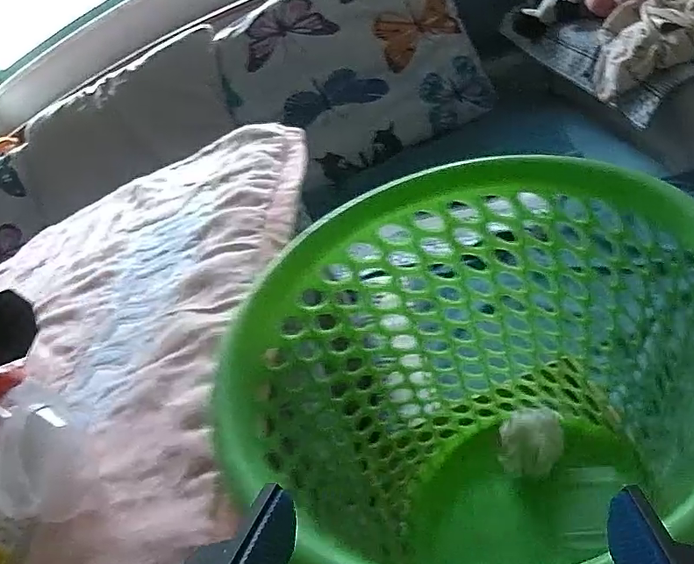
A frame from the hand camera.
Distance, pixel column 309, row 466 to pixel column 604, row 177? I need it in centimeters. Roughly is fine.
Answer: 24
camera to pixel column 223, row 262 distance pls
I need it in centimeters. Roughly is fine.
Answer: 37
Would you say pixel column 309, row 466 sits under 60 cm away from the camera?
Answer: Yes.
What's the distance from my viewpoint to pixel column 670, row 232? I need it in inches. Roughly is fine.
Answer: 10
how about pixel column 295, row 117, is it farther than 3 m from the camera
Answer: No.
